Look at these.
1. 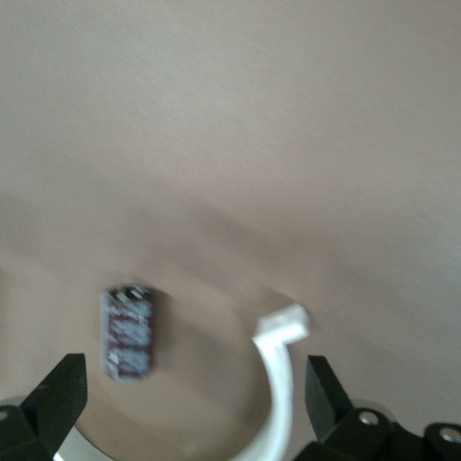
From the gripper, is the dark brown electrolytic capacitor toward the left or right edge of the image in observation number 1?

left

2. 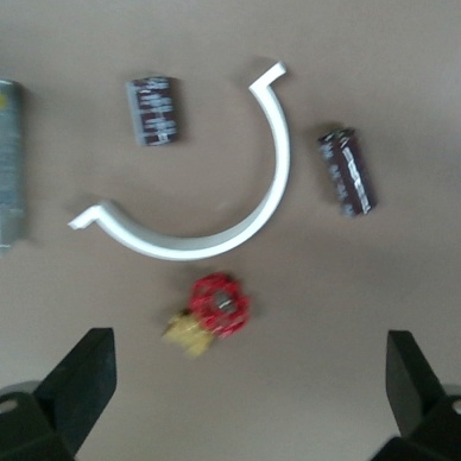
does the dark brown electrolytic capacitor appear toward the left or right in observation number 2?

right

